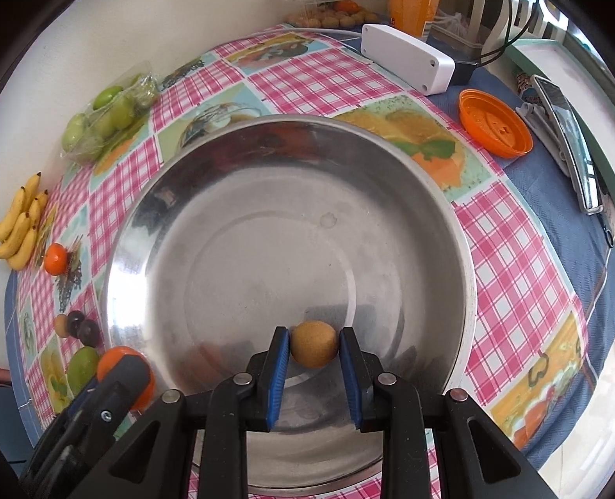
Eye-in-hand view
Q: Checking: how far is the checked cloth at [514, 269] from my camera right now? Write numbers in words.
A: Five inches
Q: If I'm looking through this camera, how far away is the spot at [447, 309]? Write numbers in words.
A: Four inches
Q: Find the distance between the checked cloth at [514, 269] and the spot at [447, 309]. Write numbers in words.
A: Three inches
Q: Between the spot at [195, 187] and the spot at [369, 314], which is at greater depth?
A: The spot at [195, 187]
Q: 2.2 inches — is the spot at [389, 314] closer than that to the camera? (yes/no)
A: No
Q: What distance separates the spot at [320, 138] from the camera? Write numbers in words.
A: Six inches
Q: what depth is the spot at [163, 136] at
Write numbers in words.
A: Eight inches
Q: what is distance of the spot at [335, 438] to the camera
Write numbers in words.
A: Four inches
